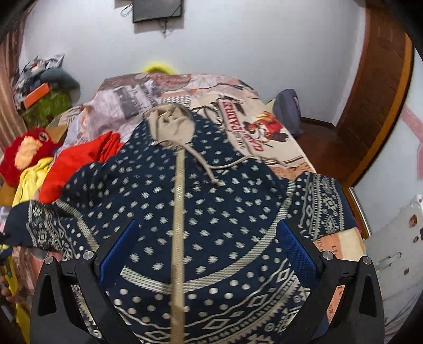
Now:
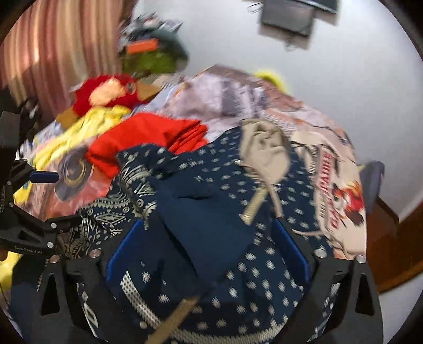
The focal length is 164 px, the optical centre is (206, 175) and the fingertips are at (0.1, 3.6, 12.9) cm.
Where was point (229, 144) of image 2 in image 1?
[142, 135]
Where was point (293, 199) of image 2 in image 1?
[209, 147]
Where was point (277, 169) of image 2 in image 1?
[186, 133]
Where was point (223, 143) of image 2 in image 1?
[136, 137]
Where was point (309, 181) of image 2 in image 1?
[217, 128]
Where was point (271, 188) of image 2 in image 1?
[186, 146]
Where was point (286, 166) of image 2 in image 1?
[193, 127]
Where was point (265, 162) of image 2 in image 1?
[174, 132]
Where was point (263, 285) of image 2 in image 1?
[224, 216]
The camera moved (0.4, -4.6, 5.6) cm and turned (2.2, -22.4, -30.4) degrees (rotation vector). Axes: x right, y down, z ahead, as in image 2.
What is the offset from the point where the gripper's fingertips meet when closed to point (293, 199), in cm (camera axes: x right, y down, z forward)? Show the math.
In image 1: (209, 147)
Lens distortion: too large to triangulate
Depth ≈ 25.6 cm
Right of the camera ≈ 15.3 cm
Down from the camera ≈ 4.4 cm
Offset = (right, down, depth) − fingertips = (15.3, 4.4, 25.6) − (0.1, 3.6, 12.9) = (15.2, 0.8, 12.7) cm
Between the fingers? no
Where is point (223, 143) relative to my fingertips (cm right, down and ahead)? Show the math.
In image 1: (136, 137)
Lens distortion: too large to triangulate
Depth ≈ 35.7 cm
Right of the camera = (x − centre x) × depth / focal length = (223 − 206) × 35.7 / 164 = 3.7 cm
Down from the camera = (y − centre y) × depth / focal length = (143 − 175) × 35.7 / 164 = -7.0 cm
Offset = (right, down, depth) − fingertips = (3.7, -7.0, 35.7) − (0.1, 3.6, 12.9) = (3.6, -10.6, 22.8) cm
Between the fingers? no
